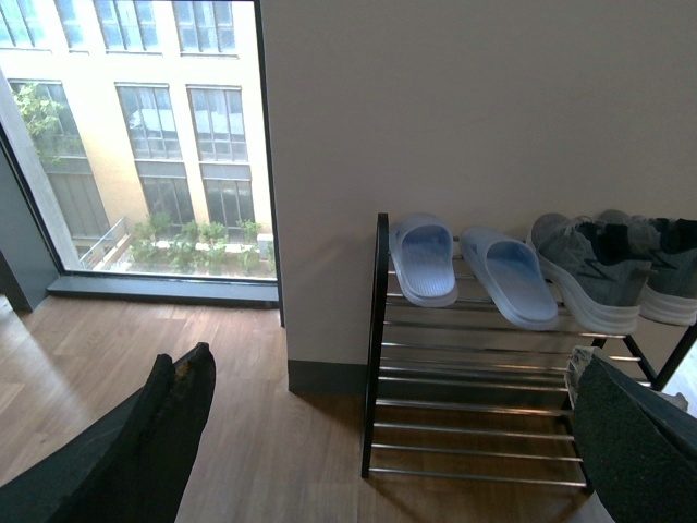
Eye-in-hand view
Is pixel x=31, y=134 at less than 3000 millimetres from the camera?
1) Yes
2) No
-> 1) Yes
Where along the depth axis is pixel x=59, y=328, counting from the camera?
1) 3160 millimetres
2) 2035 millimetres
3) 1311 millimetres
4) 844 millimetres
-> 3) 1311 millimetres
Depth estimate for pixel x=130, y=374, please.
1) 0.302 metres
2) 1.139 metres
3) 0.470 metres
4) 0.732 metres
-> 2) 1.139 metres
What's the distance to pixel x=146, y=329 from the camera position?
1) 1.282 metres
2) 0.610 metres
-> 1) 1.282 metres
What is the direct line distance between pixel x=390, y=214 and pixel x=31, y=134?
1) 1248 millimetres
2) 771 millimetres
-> 1) 1248 millimetres
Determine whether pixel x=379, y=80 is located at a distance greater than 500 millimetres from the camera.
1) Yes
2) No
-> 1) Yes
